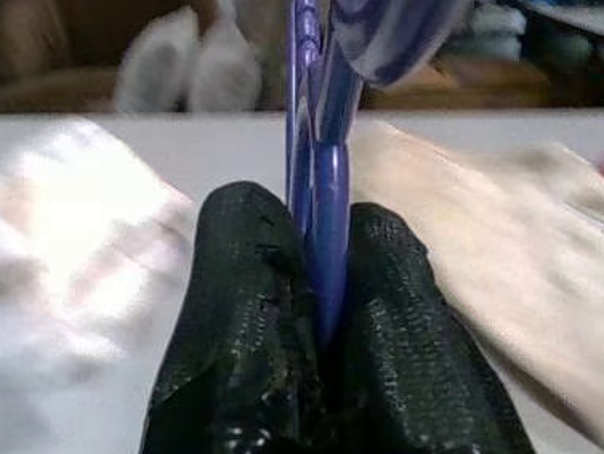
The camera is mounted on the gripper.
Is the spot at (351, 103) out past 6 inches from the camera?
nope
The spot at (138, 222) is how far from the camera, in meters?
Approximately 0.438 meters.
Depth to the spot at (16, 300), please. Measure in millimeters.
336 millimeters or so.
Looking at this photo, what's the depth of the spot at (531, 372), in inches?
The spot at (531, 372) sits about 13.1 inches away.
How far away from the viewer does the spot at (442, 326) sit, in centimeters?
Estimated at 6.9 centimeters.
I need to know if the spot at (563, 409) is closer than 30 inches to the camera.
yep
